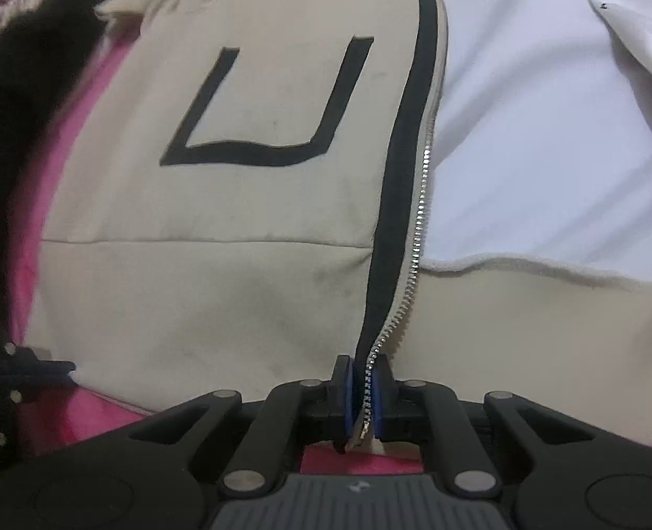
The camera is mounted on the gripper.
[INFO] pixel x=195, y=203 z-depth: 230 mm
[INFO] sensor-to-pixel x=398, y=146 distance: 192 mm
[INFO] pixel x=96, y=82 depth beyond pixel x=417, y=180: 206 mm
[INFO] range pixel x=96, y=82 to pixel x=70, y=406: 381 mm
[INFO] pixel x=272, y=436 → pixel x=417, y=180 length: 140 mm
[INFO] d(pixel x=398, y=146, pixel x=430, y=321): 90 mm
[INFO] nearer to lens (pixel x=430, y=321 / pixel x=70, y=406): pixel x=430, y=321
